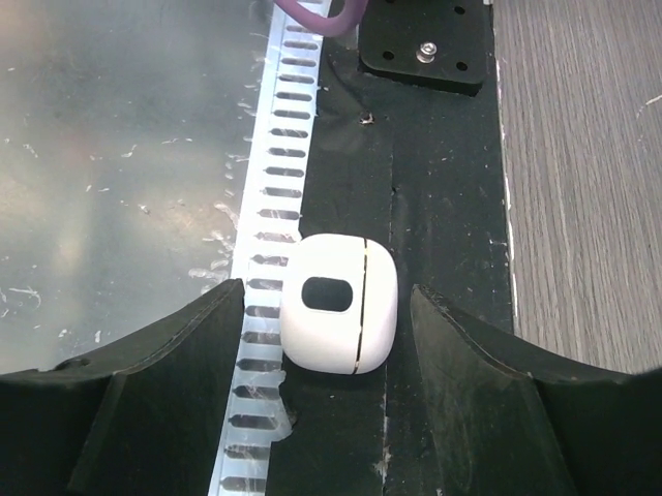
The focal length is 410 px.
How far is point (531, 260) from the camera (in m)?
0.191
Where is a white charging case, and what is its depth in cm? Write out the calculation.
Location: (338, 304)
Opposite edges: (333, 372), (345, 236)
Apparent span = √((345 - 333)² + (372 - 236)²) = 137 px
True span ≈ 5.1 cm
Distance from the camera = focal length × true span / apparent span = 410 × 5.1 / 137 = 15.3 cm
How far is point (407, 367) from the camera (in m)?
0.169
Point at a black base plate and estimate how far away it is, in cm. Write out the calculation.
Location: (396, 26)
Opposite edges: (359, 43), (486, 48)
Apparent span = √((486 - 359)² + (48 - 43)²) = 127 px
True span ≈ 7.1 cm
Distance from the camera = focal length × true span / apparent span = 410 × 7.1 / 127 = 22.9 cm
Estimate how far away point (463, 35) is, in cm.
22.2
